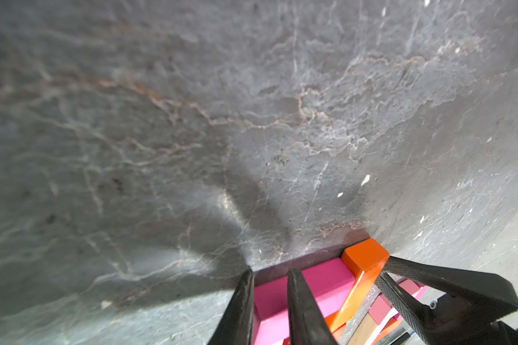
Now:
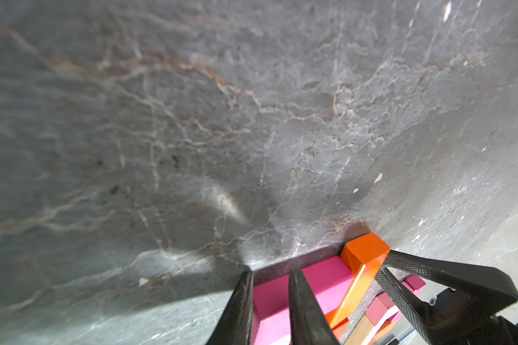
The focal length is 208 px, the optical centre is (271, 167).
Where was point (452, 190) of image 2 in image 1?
[455, 184]
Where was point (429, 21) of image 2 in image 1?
[407, 7]
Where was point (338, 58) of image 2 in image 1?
[297, 58]
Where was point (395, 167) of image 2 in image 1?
[383, 167]
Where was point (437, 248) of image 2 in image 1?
[445, 243]
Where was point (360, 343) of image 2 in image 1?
[364, 341]
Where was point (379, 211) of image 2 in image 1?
[371, 213]
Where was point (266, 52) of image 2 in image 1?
[206, 60]
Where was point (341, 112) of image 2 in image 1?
[310, 115]
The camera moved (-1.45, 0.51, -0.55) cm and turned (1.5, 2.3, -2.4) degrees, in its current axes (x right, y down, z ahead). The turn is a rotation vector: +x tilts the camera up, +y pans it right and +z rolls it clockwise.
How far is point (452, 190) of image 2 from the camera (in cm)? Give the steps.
In image 1: (455, 184)
Lens distortion: small
Without the rotation = (455, 184) rotated by (-1.5, -2.3, 2.4) degrees = (440, 196)
Disparity in x = 440 - 452 = -12 px
Pixels from centre = 440 - 271 = 169 px
Depth = (focal length * move right - pixels from centre * move ahead) / disparity = (208 * (-1.45) - 169 * (-0.55)) / (-12) = (-301.6 - (-92.95)) / (-12) = -208.65 / (-12) = 17.4 cm
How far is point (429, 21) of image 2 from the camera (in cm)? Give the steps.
In image 1: (407, 7)
Lens distortion: small, but non-square pixels can throw off triangulation
Depth ≈ 7.5 cm
